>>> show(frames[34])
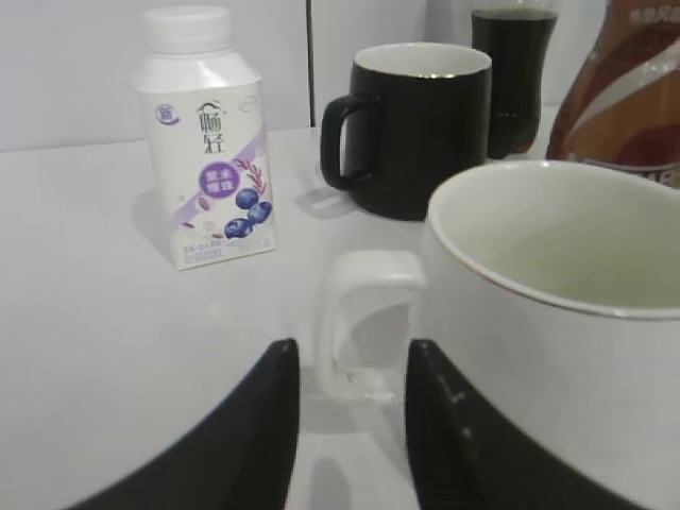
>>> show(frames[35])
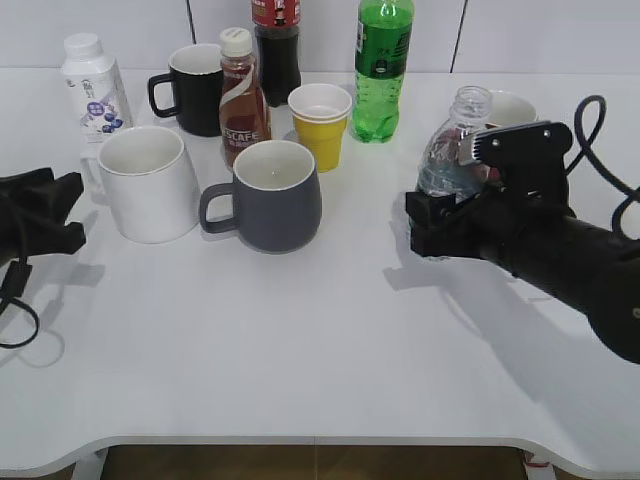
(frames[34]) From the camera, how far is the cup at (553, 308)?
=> 4.5 inches
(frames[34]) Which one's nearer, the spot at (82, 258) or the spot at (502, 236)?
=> the spot at (502, 236)
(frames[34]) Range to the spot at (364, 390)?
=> 6.5 inches
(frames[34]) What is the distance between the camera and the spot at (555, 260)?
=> 7.3 inches
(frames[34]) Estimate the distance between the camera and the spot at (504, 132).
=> 15.1 inches
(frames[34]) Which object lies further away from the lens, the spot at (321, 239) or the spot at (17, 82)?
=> the spot at (17, 82)
